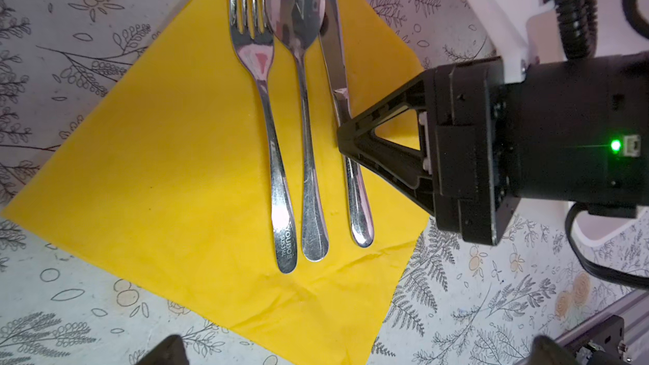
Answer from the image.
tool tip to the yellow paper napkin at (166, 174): 12.9 cm
